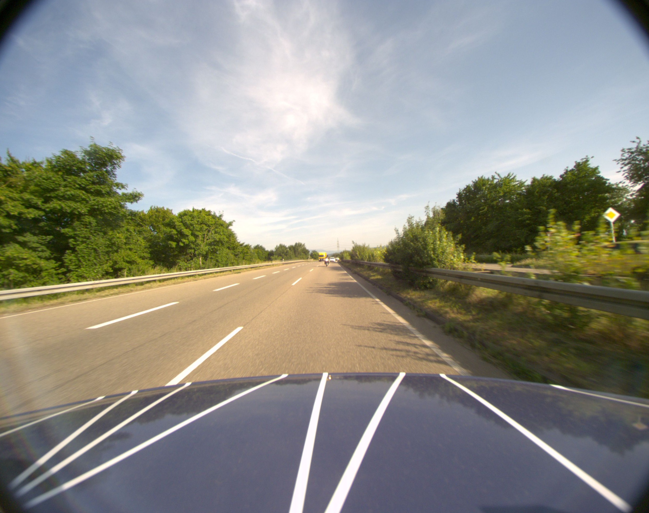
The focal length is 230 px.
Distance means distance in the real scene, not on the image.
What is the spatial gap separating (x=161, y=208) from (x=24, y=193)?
24.2 meters

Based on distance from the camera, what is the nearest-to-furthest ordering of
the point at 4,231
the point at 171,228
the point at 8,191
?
the point at 4,231, the point at 8,191, the point at 171,228

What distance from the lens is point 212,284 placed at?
15462 millimetres

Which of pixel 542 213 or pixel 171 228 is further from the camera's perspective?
pixel 542 213

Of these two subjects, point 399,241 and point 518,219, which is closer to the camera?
point 399,241

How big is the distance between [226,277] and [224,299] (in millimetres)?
12768

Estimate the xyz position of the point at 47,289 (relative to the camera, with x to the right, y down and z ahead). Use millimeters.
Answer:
(-12686, 1370, 10406)

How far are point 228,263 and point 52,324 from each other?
20.6 meters

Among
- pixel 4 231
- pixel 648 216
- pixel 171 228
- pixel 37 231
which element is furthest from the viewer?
pixel 648 216

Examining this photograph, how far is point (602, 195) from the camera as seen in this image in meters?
26.2

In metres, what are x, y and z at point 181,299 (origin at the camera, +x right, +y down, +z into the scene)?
(-6.33, 1.76, 9.99)

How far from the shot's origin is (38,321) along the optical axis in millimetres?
6909

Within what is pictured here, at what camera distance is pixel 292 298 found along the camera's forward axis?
9278 millimetres

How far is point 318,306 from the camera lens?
755cm

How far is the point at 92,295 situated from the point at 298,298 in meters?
9.70

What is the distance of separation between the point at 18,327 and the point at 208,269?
667 inches

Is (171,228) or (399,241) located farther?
(171,228)

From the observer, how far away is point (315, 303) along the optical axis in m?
8.17

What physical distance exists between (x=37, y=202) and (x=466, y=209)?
46.6m

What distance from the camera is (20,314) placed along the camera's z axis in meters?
7.50

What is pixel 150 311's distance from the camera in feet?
25.7

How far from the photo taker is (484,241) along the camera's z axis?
35914 millimetres

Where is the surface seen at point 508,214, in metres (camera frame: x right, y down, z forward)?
(24.52, -6.04, 30.60)
